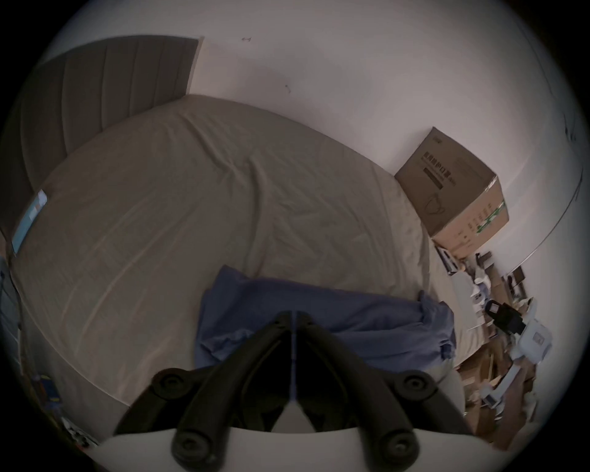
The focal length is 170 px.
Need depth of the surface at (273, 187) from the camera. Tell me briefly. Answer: Measured from the camera, the surface at (273, 187) is 38.0 cm away.
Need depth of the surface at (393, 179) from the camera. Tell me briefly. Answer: Measured from the camera, the surface at (393, 179) is 103.0 cm away.
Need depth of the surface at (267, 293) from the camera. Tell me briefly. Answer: Measured from the camera, the surface at (267, 293) is 22.4 cm away.
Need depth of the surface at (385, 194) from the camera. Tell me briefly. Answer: Measured from the camera, the surface at (385, 194) is 71.2 cm away.
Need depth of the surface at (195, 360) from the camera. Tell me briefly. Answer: Measured from the camera, the surface at (195, 360) is 14.1 cm away.
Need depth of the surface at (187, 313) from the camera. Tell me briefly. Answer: Measured from the camera, the surface at (187, 313) is 16.8 cm away.
